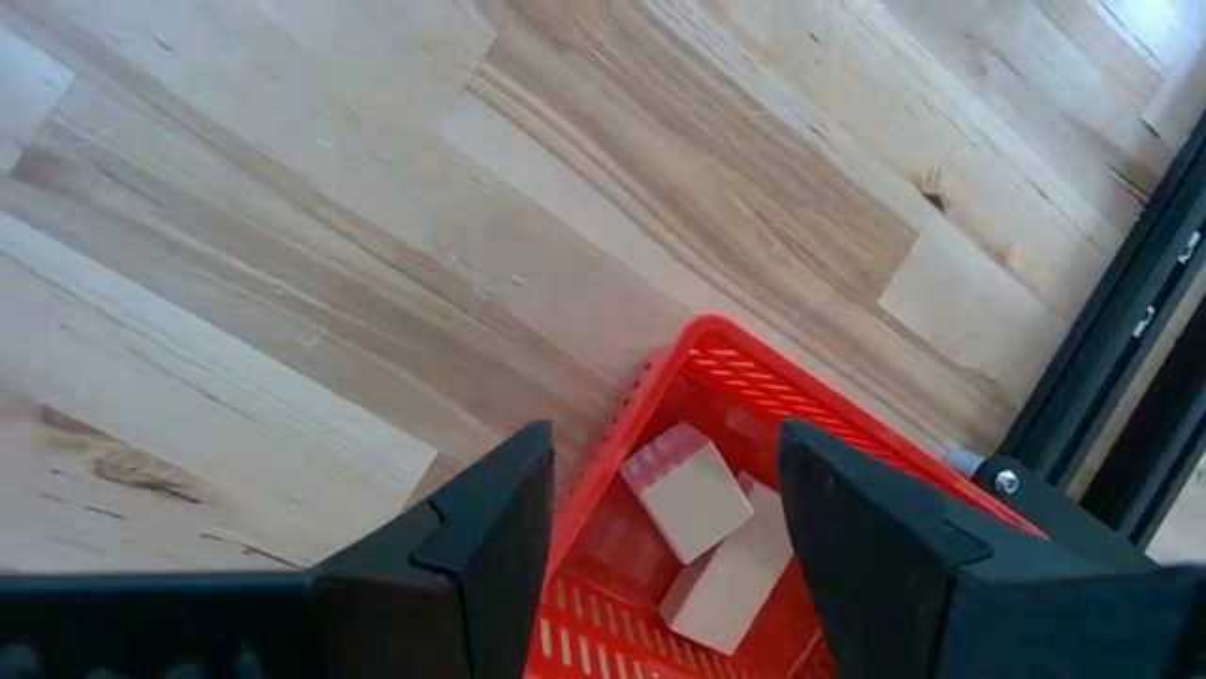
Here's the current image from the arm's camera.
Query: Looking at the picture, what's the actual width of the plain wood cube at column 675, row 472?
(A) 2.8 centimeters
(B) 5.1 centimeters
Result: A
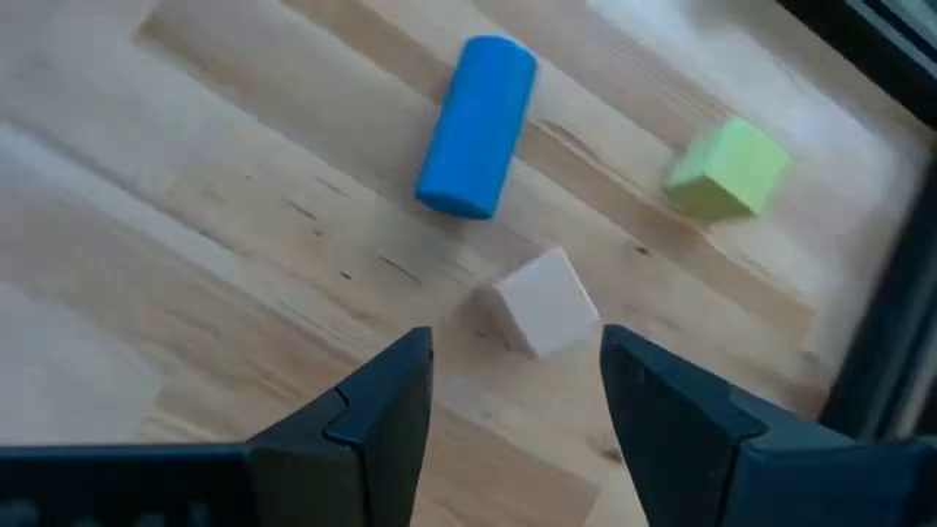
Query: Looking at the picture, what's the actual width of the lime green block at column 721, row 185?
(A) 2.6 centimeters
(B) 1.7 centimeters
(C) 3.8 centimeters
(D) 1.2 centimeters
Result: C
